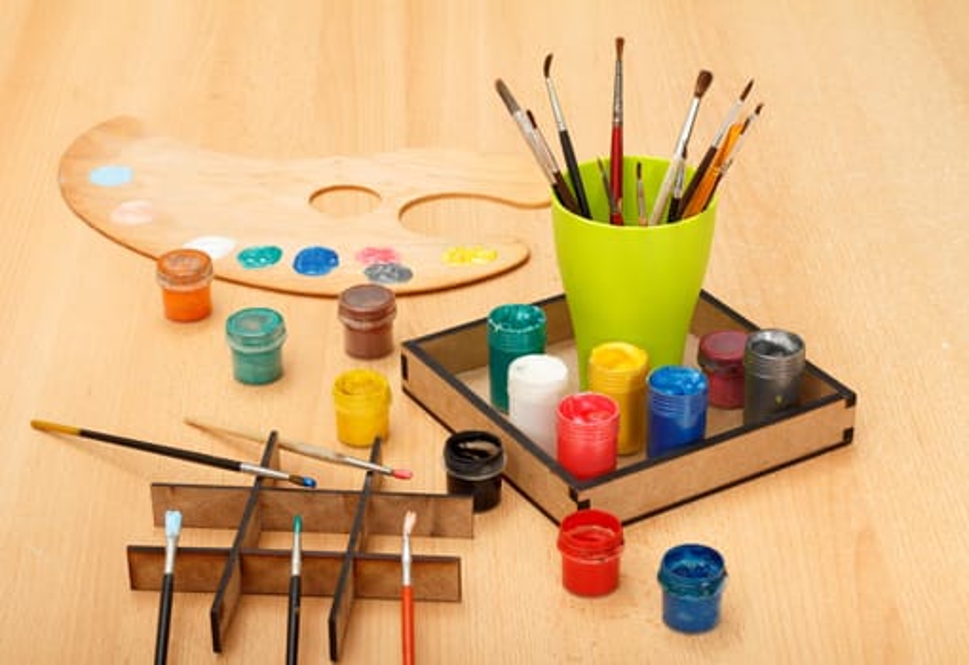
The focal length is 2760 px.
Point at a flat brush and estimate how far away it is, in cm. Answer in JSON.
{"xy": [175, 451], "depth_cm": 151.5}
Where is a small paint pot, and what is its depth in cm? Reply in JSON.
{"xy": [622, 388], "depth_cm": 150.1}
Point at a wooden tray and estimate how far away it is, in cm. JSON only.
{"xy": [637, 475], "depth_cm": 146.0}
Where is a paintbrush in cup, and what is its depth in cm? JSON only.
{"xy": [618, 132], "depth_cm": 155.6}
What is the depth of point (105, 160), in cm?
186.3
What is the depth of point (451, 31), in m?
2.061
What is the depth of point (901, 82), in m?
1.963
